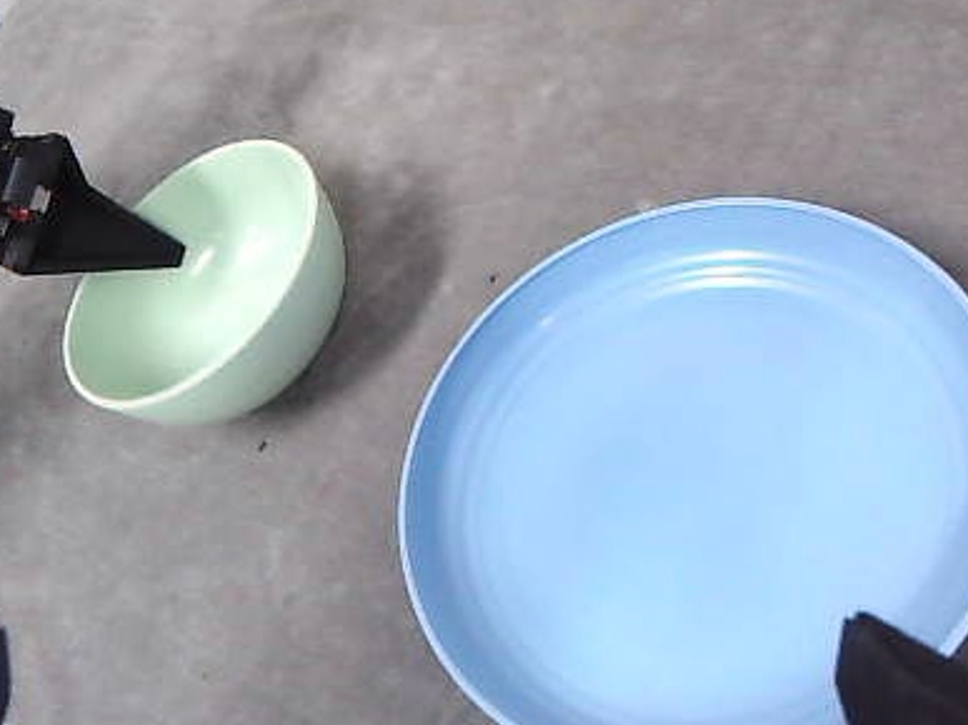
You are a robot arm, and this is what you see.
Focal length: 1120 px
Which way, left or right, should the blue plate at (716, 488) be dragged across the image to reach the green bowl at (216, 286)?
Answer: left
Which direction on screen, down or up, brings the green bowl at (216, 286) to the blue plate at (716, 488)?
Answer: down
